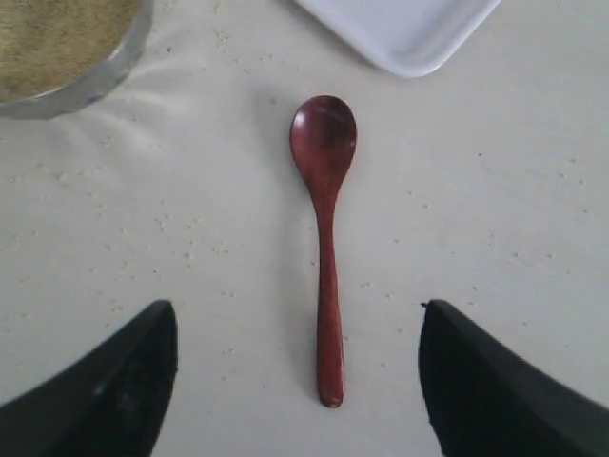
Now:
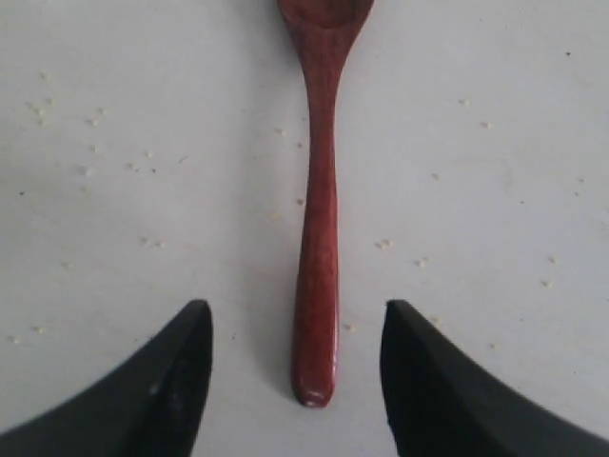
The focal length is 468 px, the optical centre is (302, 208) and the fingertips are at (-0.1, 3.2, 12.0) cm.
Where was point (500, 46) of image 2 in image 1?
[434, 157]
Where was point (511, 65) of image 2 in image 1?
[442, 168]
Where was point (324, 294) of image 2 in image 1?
[332, 324]
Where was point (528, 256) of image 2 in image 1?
[459, 286]
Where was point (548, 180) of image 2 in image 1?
[470, 237]
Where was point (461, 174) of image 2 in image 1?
[413, 239]
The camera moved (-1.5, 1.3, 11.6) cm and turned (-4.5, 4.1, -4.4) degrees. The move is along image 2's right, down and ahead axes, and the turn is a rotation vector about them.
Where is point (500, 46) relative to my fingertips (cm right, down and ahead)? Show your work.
Same point in image 1: (434, 157)
Lens distortion: small
Corrected for the turn = (434, 157) rotated by (4.5, -4.1, 4.4) degrees = (405, 130)
Disparity in x = 405 - 500 = -95 px
Pixels from centre = 405 - 302 = 103 px
Depth = (focal length × move right - pixels from centre × move ahead) / disparity = (468 × (-1.5) - 103 × 11.6) / (-95) = (-702 - 1194.8) / (-95) = -1896.8 / (-95) = 20.0 cm
Right of the camera = (x - centre x) × depth / focal length = (500 - 302) × 20.0 / 468 = 8.5 cm
Down from the camera = (y - centre y) × depth / focal length = (46 - 208) × 20.0 / 468 = -6.9 cm
From the fingertips = (right, down, depth) - fingertips = (8.5, -6.9, 20.0) - (-0.1, 3.2, 12.0) = (8.6, -10.1, 8.0) cm
Between the fingers? no
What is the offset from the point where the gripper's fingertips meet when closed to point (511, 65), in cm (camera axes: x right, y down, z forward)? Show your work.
Same point in image 1: (442, 168)
Lens distortion: small
Corrected for the turn = (442, 168) rotated by (4.5, -4.1, 4.4) degrees = (411, 141)
Disparity in x = 411 - 511 = -100 px
Pixels from centre = 411 - 302 = 109 px
Depth = (focal length × move right - pixels from centre × move ahead) / disparity = (468 × (-1.5) - 109 × 11.6) / (-100) = (-702 - 1264.4) / (-100) = -1966.4 / (-100) = 19.7 cm
Right of the camera ≈ 8.6 cm
Down from the camera ≈ -5.9 cm
From the fingertips = (right, down, depth) - fingertips = (8.6, -5.9, 19.7) - (-0.1, 3.2, 12.0) = (8.7, -9.1, 7.7) cm
Between the fingers? no
